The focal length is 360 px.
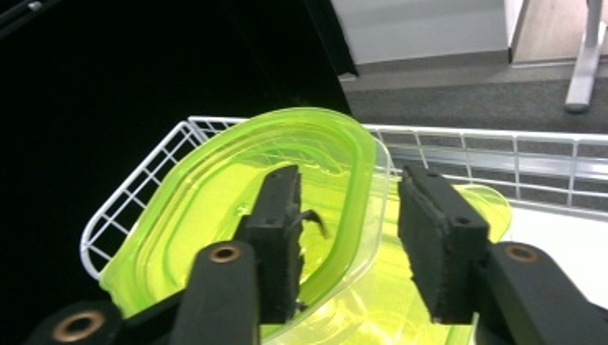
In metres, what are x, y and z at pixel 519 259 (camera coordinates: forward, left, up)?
(0.066, -0.041, -0.017)

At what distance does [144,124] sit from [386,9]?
116.9 cm

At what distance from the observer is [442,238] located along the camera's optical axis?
73mm

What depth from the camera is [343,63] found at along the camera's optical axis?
6.343 feet

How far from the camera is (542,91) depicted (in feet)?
4.381

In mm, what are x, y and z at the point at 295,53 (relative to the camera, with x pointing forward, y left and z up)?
(1391, 30, 459)

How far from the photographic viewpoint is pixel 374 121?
5.415 ft

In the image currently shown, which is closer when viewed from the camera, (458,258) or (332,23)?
(458,258)

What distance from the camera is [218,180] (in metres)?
0.173

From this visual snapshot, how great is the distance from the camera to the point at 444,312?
0.251ft

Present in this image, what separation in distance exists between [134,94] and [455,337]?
1.181 metres

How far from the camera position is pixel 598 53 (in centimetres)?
127.6

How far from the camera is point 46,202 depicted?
3.242 ft

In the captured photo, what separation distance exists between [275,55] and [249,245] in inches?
57.23

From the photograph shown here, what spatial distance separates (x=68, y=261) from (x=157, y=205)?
109.5cm

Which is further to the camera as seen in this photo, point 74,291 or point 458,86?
point 458,86

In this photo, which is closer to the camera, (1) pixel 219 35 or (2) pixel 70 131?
(2) pixel 70 131

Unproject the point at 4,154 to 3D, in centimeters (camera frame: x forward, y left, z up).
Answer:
(91.0, 73.6, 4.4)

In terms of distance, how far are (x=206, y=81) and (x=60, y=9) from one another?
45.8 centimetres

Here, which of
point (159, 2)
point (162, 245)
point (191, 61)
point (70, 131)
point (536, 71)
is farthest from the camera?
point (536, 71)

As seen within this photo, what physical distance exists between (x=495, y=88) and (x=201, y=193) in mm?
1579

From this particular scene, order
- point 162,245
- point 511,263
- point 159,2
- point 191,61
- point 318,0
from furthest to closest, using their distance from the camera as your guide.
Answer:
point 318,0
point 191,61
point 159,2
point 162,245
point 511,263

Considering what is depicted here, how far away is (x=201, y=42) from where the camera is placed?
125.5cm
